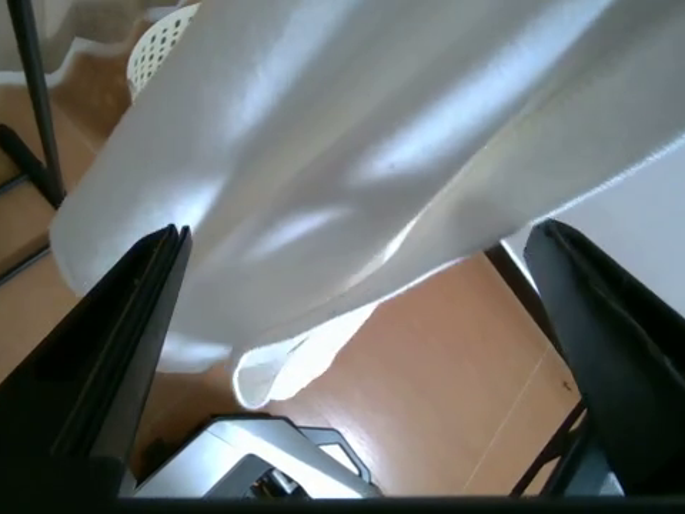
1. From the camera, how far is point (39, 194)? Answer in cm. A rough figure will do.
107 centimeters.
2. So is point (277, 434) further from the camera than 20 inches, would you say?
Yep.
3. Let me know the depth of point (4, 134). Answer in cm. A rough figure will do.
105 centimeters.
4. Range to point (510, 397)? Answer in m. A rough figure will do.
1.62 meters.
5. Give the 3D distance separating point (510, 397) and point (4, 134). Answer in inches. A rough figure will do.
65 inches.
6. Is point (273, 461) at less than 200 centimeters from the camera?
Yep.
